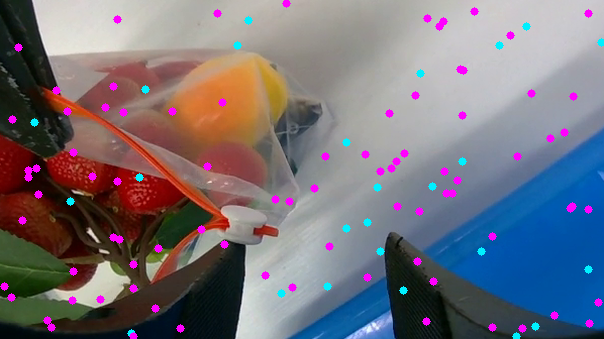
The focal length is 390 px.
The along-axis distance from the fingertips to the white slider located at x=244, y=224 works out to 8 mm.
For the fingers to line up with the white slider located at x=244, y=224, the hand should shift 26 mm to the left.
